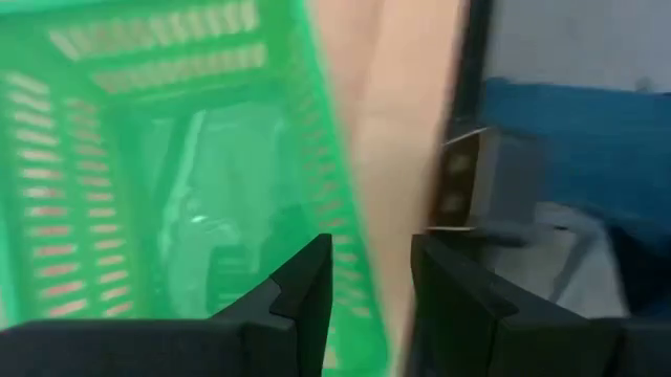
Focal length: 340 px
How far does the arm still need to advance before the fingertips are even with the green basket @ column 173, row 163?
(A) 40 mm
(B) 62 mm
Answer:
B
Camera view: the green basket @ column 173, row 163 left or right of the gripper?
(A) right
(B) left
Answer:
B
